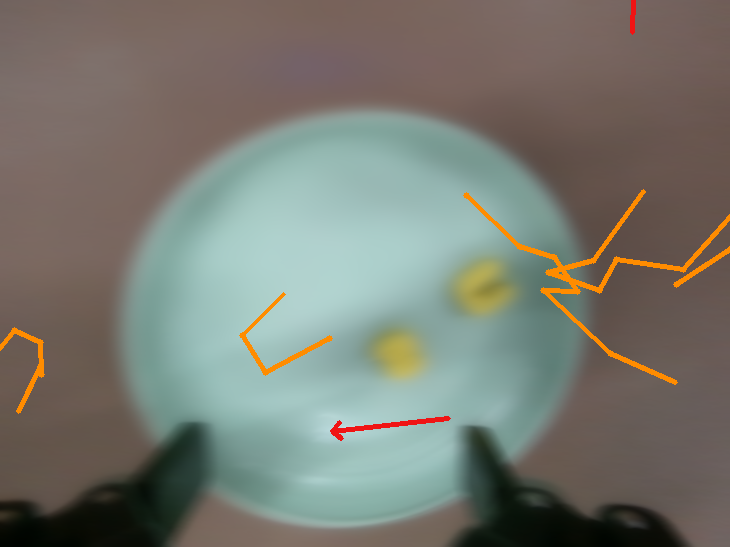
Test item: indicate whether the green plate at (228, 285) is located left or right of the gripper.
left
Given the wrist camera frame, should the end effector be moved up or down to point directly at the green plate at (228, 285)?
up
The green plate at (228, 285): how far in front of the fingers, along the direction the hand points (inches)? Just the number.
1.5
